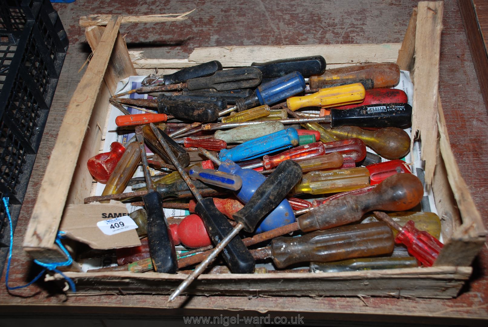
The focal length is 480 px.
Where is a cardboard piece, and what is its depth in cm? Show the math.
Position in the image: (89, 228)
Opposite edges: (62, 216), (138, 237)
Apparent size = sqrt((138 - 62)^2 + (237 - 216)^2) = 79 px
Physical size: about 7.9 cm
Distance = focal length * physical size / apparent size = 480 * 7.9 / 79 = 48.0 cm
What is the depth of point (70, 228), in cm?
46.7
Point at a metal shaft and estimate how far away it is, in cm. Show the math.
Position in the image: (256, 123)
Opposite edges: (201, 127), (329, 118)
Apparent size = sqrt((329 - 201)^2 + (127 - 118)^2) = 128 px
Physical size: about 15.3 cm
Distance = focal length * physical size / apparent size = 480 * 15.3 / 128 = 57.4 cm
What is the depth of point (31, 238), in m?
0.431
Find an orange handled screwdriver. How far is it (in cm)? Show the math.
Position in the image: (140, 119)
Opposite edges: (115, 121), (172, 117)
Apparent size = sqrt((172 - 115)^2 + (121 - 117)^2) = 57 px
Physical size: about 7.0 cm
Distance = focal length * physical size / apparent size = 480 * 7.0 / 57 = 58.9 cm
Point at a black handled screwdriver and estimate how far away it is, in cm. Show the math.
Position in the image: (210, 81)
Opposite edges: (113, 96), (261, 75)
Apparent size = sqrt((261 - 113)^2 + (96 - 75)^2) = 149 px
Physical size: about 18.8 cm
Distance = focal length * physical size / apparent size = 480 * 18.8 / 149 = 60.6 cm
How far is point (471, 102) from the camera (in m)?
0.634
